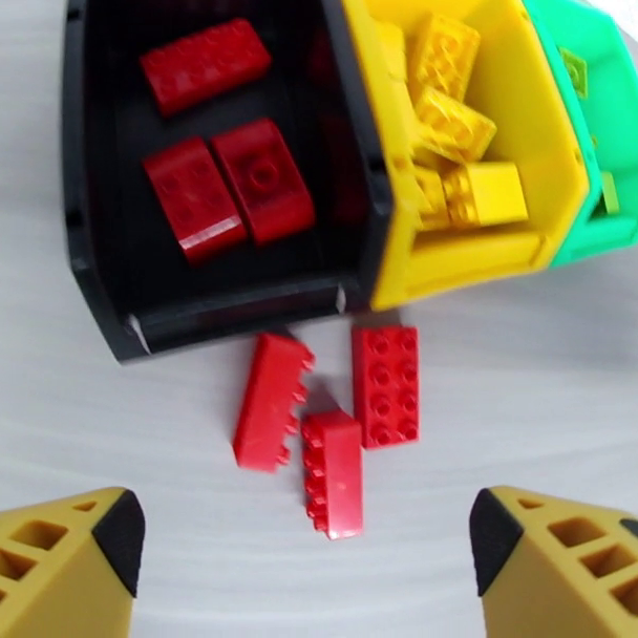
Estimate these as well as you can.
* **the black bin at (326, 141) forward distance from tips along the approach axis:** 5.7 inches
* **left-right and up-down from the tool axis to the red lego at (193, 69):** 2.1 inches to the left / 4.1 inches up
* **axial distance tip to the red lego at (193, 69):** 6.8 inches
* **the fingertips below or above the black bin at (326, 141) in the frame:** below
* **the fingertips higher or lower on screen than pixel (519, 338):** lower
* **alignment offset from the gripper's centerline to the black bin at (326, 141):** 0.5 inches to the right / 2.6 inches up
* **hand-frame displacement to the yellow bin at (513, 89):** 4.9 inches to the right / 4.0 inches up / 7.2 inches forward
